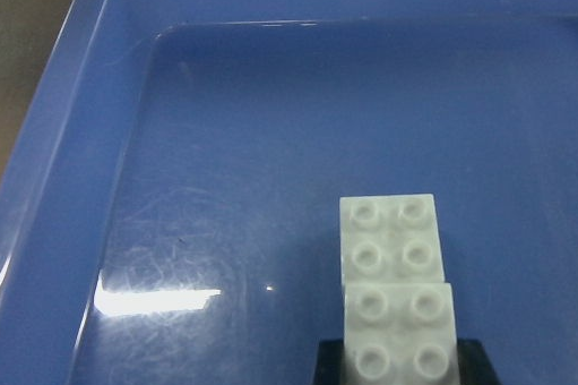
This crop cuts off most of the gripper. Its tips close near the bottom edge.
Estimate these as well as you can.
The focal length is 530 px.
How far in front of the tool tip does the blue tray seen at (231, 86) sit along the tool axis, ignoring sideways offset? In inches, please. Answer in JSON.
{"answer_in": 3.3}

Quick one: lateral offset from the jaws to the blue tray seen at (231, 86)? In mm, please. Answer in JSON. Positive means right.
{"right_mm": -70}

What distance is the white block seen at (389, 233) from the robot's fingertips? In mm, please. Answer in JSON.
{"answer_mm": 43}

